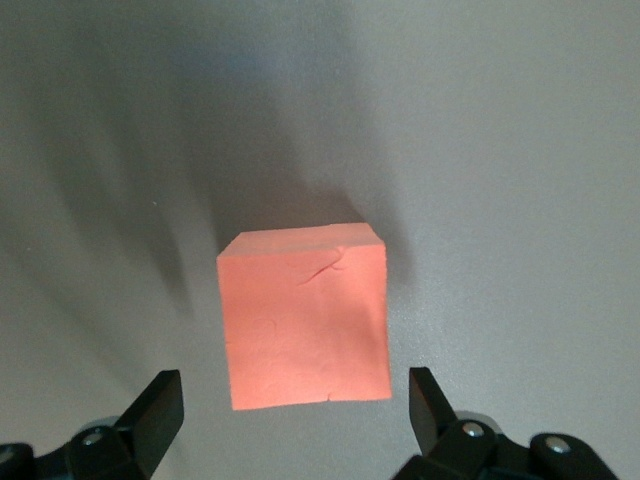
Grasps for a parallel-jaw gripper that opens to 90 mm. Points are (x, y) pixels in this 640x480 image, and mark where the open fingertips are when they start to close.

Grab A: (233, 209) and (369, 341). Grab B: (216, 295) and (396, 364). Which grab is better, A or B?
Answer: B

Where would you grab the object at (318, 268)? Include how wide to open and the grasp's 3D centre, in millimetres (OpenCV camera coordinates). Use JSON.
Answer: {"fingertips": [[217, 311], [402, 298]], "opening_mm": 83, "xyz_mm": [-6, 28, 174]}

